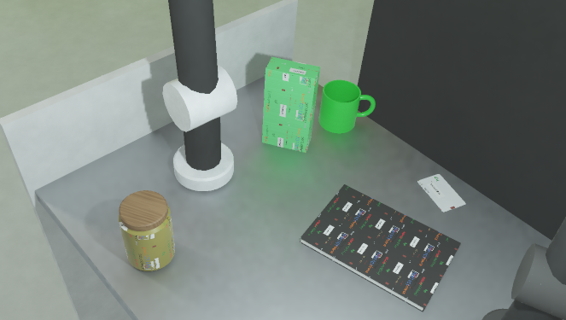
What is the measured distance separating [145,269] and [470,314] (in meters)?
0.531

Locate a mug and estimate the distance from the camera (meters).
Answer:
(341, 112), 1.139 meters

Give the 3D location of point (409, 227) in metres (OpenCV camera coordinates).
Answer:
(0.226, 0.121, 0.994)

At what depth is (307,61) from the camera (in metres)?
2.592

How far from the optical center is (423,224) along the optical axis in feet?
3.281

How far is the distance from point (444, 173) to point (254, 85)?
1.530 feet

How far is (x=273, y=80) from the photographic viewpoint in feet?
3.374

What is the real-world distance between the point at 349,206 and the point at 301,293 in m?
0.203

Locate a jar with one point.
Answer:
[147, 230]

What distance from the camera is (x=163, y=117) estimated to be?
1.147 metres

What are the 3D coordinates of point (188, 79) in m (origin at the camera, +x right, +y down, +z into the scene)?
(-0.152, -0.129, 0.889)

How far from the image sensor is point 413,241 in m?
0.972

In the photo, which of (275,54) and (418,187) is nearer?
(418,187)

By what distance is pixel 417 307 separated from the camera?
0.890m

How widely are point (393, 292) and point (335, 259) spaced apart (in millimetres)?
109

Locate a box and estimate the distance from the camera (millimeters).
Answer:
(289, 103), 1055 millimeters

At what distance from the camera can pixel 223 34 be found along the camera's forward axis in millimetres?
1135

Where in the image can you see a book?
(382, 246)

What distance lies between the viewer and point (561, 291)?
2.249ft

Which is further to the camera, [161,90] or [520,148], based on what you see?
[520,148]

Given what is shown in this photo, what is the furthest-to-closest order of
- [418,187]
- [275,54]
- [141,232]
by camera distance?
1. [275,54]
2. [418,187]
3. [141,232]
